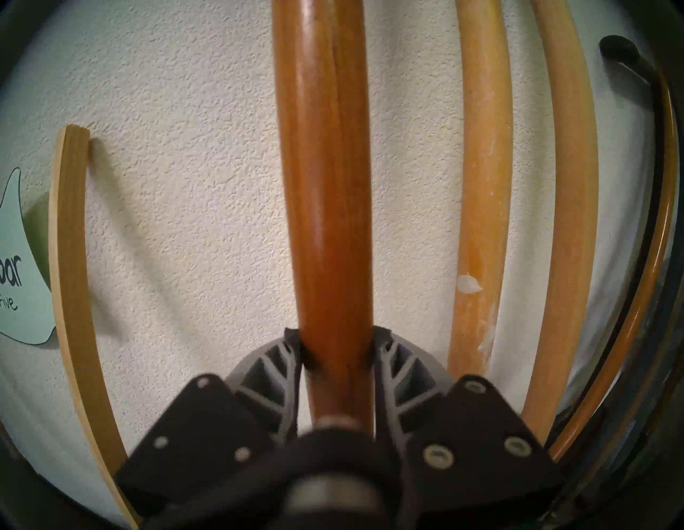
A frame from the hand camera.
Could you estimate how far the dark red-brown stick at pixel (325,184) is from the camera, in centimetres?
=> 7.6cm
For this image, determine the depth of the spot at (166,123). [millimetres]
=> 152mm
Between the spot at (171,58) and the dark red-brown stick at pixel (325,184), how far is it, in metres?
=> 0.160m
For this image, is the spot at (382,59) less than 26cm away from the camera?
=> yes
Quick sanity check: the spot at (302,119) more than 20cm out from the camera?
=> no
